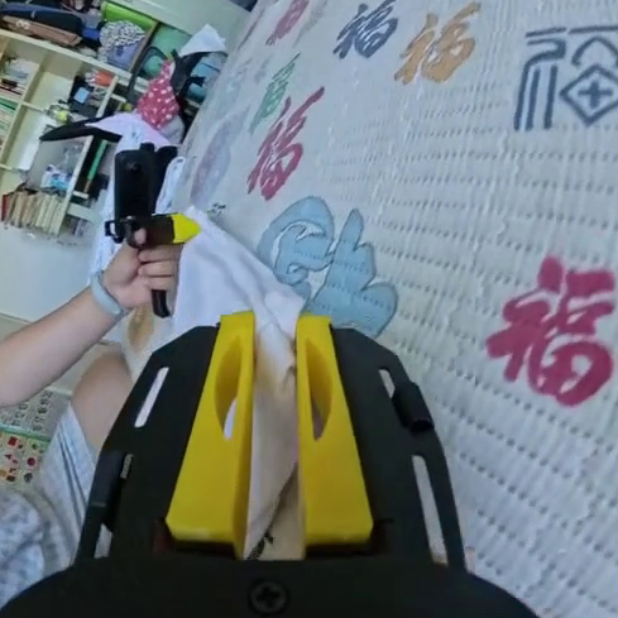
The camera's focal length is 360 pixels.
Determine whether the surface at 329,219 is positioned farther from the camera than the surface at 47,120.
no
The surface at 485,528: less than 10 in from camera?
yes
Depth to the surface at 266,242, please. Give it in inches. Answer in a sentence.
The distance between the lens and the surface at 266,242 is 11.0 in.
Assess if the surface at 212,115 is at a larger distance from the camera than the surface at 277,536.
yes
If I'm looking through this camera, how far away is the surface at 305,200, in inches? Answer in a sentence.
In camera coordinates, the surface at 305,200 has a depth of 9.9 in.
